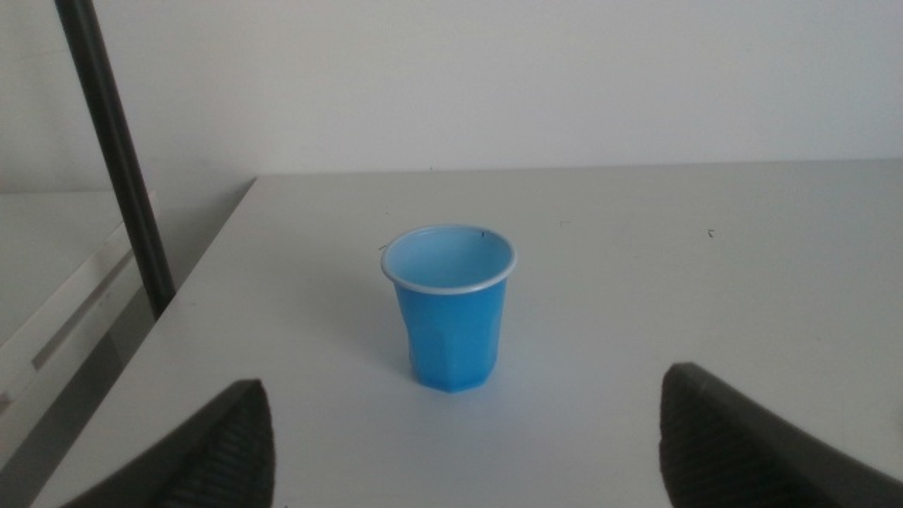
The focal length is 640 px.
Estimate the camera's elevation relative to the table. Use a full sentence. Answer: The camera is 24.3 centimetres above the table.
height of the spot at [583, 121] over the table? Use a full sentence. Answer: The spot at [583, 121] is 5.1 centimetres above the table.
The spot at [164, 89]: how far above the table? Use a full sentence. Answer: Relative to the table, the height of the spot at [164, 89] is 9.2 centimetres.
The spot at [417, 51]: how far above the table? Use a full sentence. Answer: The spot at [417, 51] is 12.2 centimetres above the table.
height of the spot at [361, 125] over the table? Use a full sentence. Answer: Relative to the table, the height of the spot at [361, 125] is 5.3 centimetres.
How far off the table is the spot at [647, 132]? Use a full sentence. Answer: Measured up from the table, the spot at [647, 132] is at 3.9 centimetres.
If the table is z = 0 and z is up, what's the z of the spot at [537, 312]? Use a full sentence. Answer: Measured up from the table, the spot at [537, 312] is at 0.0 centimetres.
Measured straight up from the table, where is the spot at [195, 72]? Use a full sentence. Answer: The spot at [195, 72] is 10.8 centimetres above the table.
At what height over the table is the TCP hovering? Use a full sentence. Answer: The fingertips are 16.0 centimetres off the table.
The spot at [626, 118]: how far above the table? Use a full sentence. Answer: The spot at [626, 118] is 5.4 centimetres above the table.
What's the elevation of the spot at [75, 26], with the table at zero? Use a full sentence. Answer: Relative to the table, the height of the spot at [75, 26] is 18.6 centimetres.
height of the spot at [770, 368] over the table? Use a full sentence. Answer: The spot at [770, 368] is 0.0 centimetres above the table.
